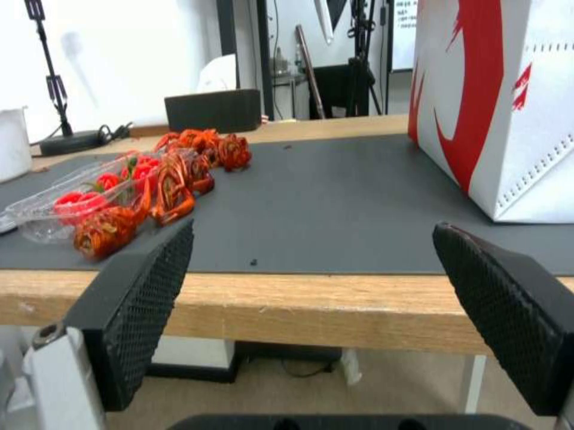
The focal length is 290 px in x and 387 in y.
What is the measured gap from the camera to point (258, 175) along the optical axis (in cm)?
39.6

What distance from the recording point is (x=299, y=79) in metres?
2.03

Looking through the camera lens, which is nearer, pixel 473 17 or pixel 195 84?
pixel 473 17

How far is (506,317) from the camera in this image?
7.7cm

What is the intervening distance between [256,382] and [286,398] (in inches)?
5.19

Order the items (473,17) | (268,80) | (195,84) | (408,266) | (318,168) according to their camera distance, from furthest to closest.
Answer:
1. (268,80)
2. (195,84)
3. (318,168)
4. (473,17)
5. (408,266)

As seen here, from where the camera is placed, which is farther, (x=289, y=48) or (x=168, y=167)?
(x=289, y=48)

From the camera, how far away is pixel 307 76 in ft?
8.16

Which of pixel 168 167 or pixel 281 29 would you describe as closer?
pixel 168 167

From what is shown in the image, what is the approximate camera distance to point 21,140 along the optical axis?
530 mm

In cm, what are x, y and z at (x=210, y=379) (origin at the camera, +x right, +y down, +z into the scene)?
(-30.5, 48.1, 113.5)

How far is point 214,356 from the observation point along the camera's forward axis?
44.54 inches

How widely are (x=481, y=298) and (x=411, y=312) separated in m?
0.07

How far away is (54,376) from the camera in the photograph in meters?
0.06

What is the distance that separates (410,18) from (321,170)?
7.606 feet

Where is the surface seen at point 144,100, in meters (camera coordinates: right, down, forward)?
(-0.409, -0.250, 0.821)

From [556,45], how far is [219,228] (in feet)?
0.87

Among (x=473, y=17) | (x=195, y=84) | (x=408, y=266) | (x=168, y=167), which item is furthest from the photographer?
(x=195, y=84)

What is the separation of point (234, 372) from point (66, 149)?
80.8cm

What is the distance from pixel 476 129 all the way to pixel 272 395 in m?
1.02

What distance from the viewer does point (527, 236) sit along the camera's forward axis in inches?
8.06

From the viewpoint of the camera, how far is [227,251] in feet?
0.75

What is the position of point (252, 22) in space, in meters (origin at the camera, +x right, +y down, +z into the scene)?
(-0.147, -0.591, 1.171)
